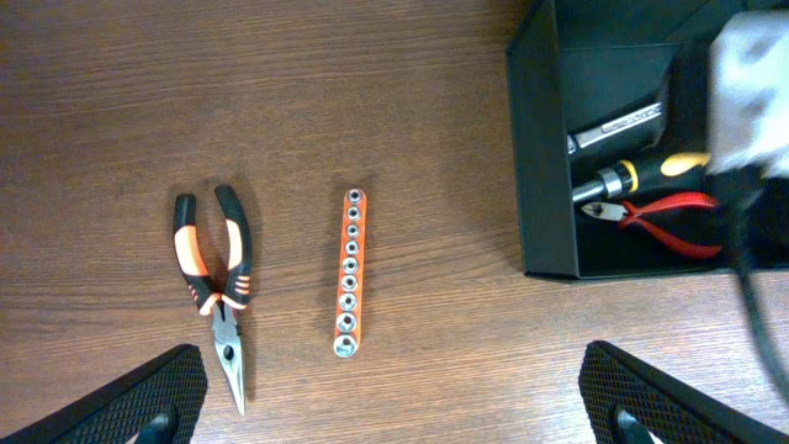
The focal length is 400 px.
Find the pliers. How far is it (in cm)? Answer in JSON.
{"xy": [215, 301], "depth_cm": 28.7}
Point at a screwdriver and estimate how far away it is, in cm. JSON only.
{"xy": [658, 170], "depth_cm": 28.7}
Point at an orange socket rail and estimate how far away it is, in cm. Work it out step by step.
Location: (354, 202)
Endpoints: (346, 357), (354, 189)
Size in the image = √((354 - 346)² + (357 - 189)²) = 168 px
Physical size ≈ 12.0 cm
Distance = focal length × physical size / size in the image = 400 × 12.0 / 168 = 28.6 cm
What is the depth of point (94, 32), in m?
0.321
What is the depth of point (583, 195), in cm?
29.4
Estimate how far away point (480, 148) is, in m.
0.314
